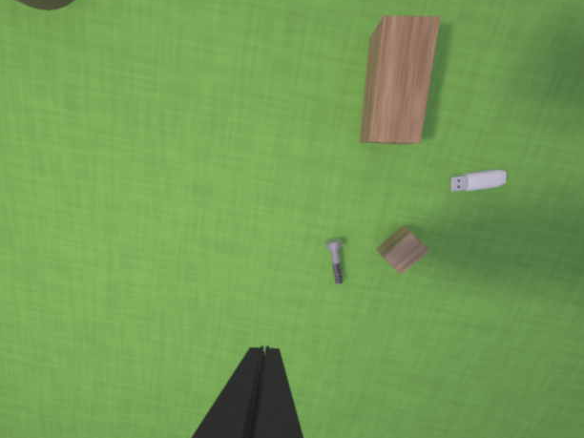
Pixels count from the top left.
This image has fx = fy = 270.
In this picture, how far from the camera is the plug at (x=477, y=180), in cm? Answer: 22.3
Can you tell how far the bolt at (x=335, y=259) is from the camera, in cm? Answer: 24.5
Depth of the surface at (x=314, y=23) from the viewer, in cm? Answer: 20.8
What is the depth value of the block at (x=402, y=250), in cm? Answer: 22.8
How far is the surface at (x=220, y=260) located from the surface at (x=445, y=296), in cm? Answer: 22.3
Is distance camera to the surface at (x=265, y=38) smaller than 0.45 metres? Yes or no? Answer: Yes.
